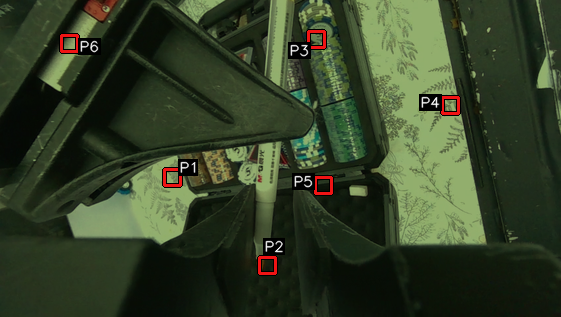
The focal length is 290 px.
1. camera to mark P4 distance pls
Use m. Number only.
0.318
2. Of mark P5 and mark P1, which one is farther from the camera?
mark P1
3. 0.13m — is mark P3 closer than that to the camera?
no
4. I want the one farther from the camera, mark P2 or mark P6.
mark P2
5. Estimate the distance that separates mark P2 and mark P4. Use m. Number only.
0.296
